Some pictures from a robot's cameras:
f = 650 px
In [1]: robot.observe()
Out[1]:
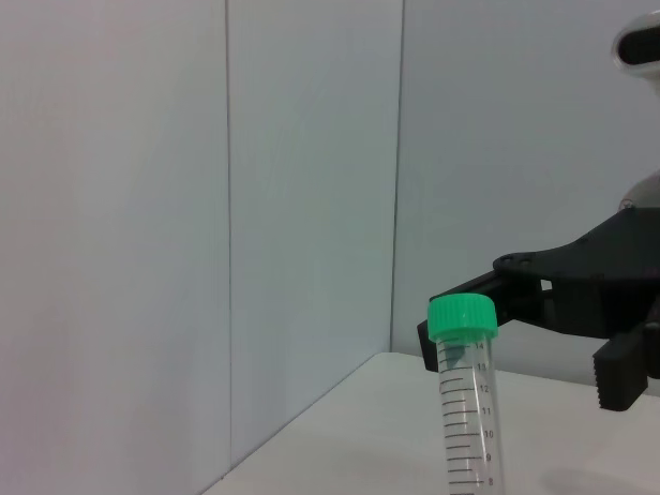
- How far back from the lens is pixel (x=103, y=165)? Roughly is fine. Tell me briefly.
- Somewhere near 40cm.
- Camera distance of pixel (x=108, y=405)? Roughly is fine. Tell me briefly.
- Estimated at 43cm.
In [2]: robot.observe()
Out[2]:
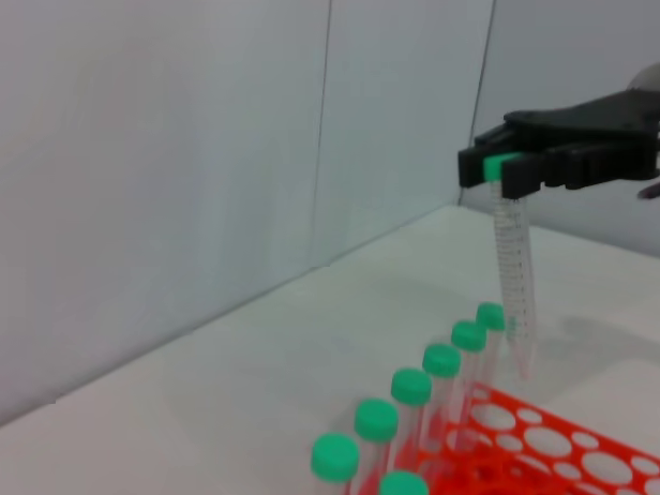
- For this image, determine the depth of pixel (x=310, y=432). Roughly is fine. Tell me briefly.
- About 47cm from the camera.
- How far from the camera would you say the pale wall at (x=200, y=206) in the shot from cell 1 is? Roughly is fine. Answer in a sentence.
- It's about 49cm away.
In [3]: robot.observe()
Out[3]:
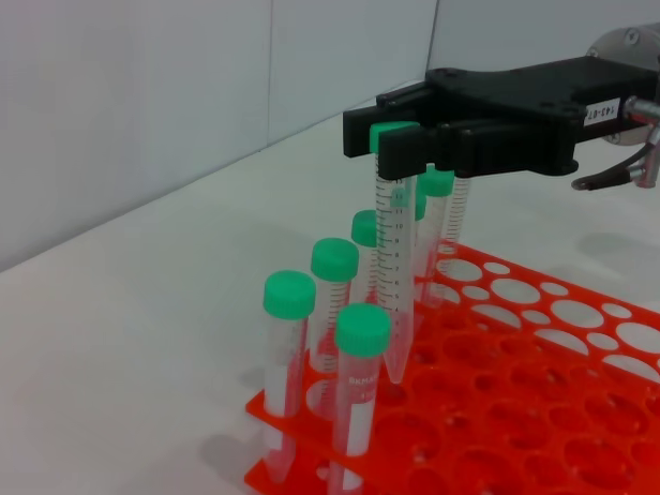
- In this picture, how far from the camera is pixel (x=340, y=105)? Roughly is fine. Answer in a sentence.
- It's 79cm away.
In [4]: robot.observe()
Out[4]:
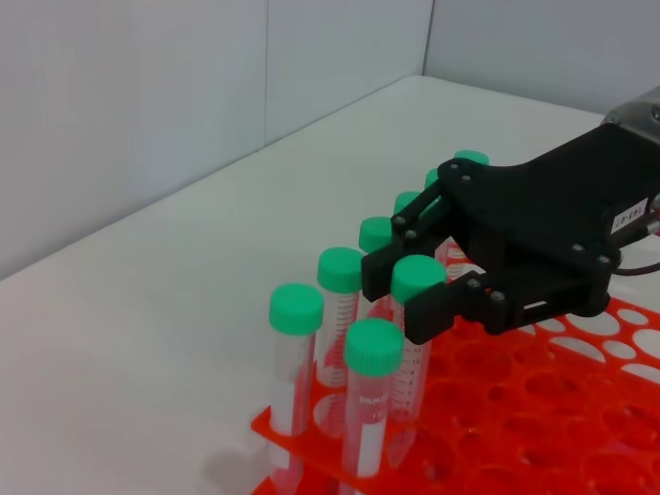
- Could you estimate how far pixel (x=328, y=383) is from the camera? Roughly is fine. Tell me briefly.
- Approximately 30cm.
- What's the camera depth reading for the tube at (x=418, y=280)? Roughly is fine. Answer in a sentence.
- The camera is 24cm from the tube at (x=418, y=280).
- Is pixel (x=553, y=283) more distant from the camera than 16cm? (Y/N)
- Y.
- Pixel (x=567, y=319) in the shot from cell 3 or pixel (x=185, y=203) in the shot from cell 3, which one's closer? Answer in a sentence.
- That would be pixel (x=567, y=319) in the shot from cell 3.
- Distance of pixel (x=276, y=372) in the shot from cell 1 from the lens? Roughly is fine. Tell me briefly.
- About 63cm from the camera.
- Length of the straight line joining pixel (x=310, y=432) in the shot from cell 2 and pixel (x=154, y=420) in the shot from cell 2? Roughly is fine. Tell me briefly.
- Around 11cm, point to point.
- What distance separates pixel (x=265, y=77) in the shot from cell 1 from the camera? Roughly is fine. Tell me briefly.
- Close to 55cm.
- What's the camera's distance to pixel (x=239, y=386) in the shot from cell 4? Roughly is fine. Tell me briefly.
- Around 37cm.
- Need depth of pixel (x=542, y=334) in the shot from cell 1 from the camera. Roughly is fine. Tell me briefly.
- About 82cm.
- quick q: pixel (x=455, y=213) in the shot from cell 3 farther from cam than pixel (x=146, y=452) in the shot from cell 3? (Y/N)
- Y.
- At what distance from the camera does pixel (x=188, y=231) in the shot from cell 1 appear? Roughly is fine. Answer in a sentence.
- Its depth is about 48cm.
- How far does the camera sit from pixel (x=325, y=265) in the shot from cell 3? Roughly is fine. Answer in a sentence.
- I'd estimate 28cm.
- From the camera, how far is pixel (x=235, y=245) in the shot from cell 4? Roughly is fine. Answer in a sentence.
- It's roughly 50cm from the lens.
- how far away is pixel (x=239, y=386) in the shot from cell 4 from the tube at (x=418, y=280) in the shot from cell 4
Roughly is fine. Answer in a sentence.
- The distance is about 17cm.
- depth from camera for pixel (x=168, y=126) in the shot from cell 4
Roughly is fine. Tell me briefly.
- 54cm.
